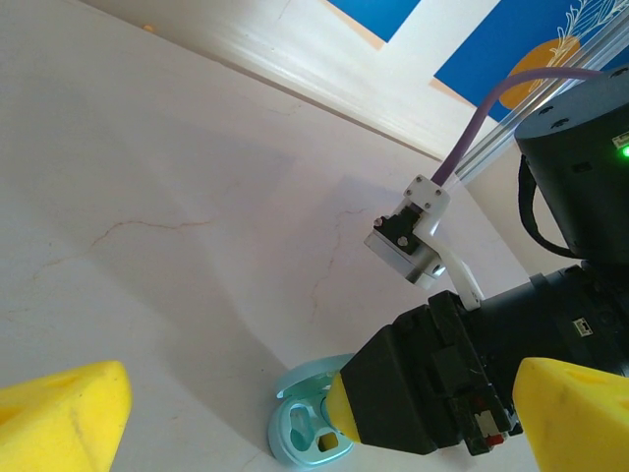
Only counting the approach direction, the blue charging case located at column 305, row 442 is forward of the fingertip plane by 7.5 cm.
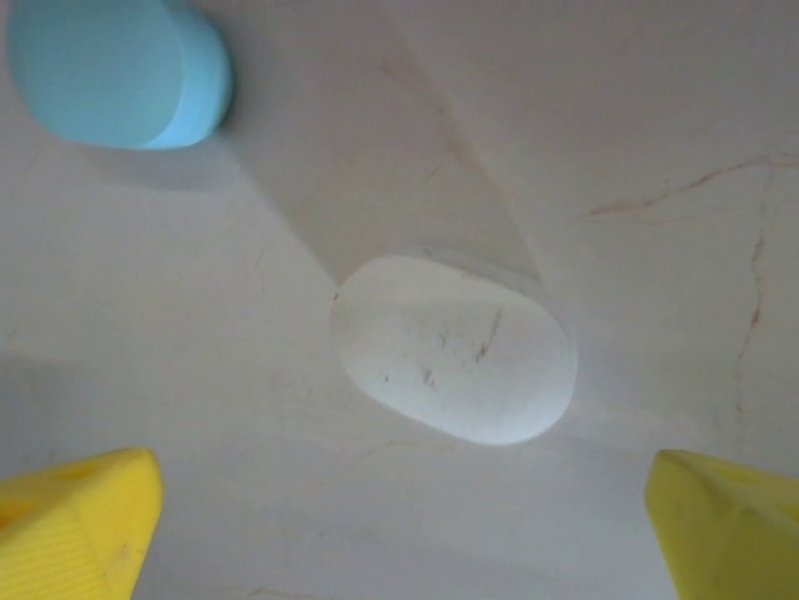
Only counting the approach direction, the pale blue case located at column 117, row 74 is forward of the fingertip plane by 6.3 cm.
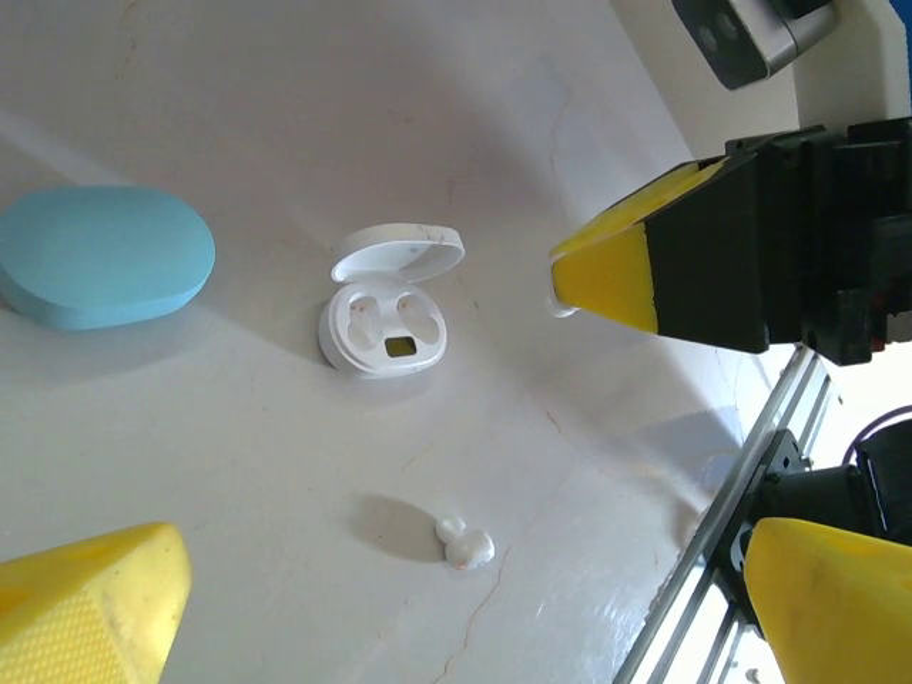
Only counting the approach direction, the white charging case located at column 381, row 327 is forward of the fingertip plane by 14.2 cm.
